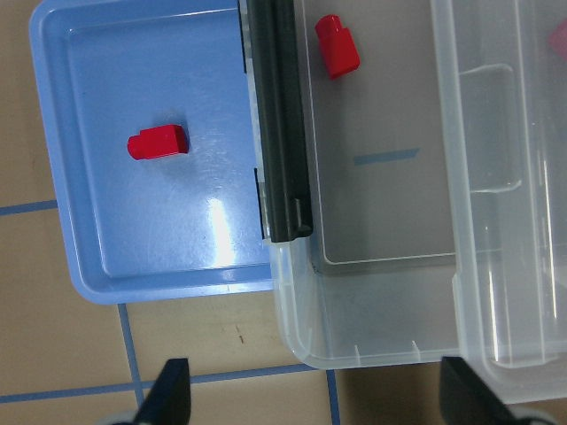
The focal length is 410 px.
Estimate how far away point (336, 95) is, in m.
0.449
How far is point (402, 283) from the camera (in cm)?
45.6
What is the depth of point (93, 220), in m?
0.478
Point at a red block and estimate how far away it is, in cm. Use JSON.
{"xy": [164, 141], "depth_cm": 43.6}
